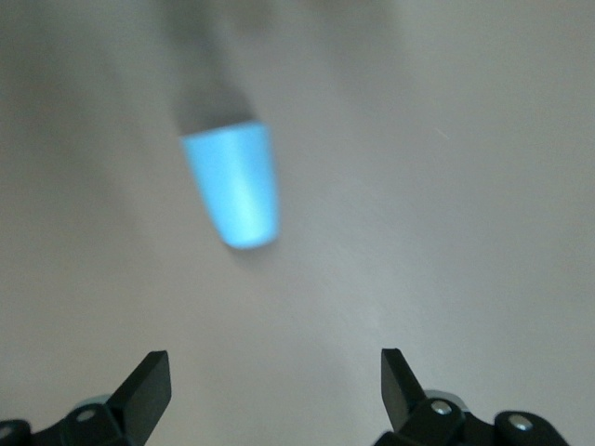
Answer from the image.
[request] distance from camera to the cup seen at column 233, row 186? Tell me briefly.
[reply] 12.3 in from the camera.
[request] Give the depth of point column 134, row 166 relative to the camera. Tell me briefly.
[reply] Maybe 14.2 in.
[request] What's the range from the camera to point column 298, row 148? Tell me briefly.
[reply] Maybe 14.6 in.
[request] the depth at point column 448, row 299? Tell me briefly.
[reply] Roughly 16.2 in from the viewpoint.
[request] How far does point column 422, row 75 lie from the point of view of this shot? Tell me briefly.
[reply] Maybe 14.3 in.
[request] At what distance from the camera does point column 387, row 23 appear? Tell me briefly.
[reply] 13.8 in from the camera.
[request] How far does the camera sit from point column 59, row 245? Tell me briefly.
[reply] That's 14.6 in.
